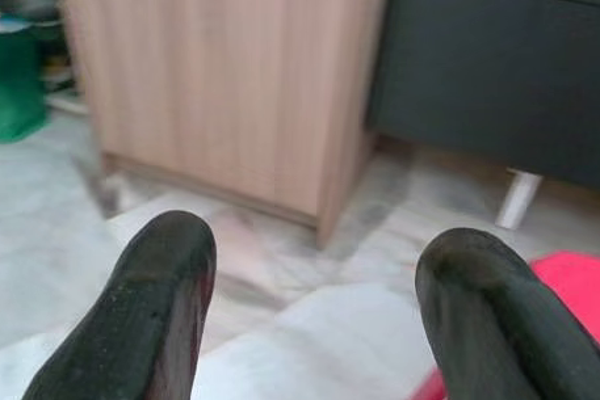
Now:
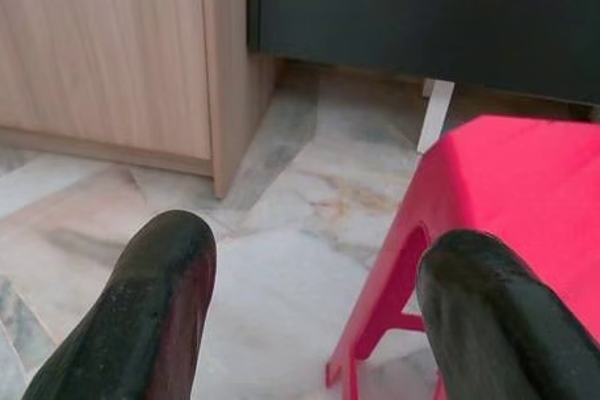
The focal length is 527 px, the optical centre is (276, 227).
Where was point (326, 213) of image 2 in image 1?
[411, 272]
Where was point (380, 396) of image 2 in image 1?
out of view
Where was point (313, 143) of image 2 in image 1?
[404, 206]
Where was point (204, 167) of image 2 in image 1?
[311, 220]
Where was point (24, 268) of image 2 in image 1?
hidden
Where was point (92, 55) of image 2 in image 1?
[237, 124]
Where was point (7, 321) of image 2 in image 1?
hidden
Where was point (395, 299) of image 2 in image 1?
hidden
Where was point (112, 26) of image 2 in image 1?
[258, 105]
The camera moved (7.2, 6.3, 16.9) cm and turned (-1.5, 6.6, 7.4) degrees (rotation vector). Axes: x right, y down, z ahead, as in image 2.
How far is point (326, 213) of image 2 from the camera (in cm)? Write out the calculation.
Match in image 1: (411, 272)
Lens distortion: small
With the camera's turn undone = (411, 272) rotated by (1.5, -6.6, -7.4) degrees = (352, 244)
Parallax in y = 244 − 213 = 31 px
Pixels from centre = 244 − 227 = 17 px
Depth = (focal length × move down − pixels from centre × move ahead) / parallax = (527 × 6.3 − 17 × 16.9) / 31 = (3320.1 − 287.3) / 31 = 3032.8 / 31 = 97.8 cm
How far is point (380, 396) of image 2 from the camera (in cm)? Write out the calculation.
Match in image 1: out of view, so can't triangulate
Estimated depth ≈ 70.6 cm
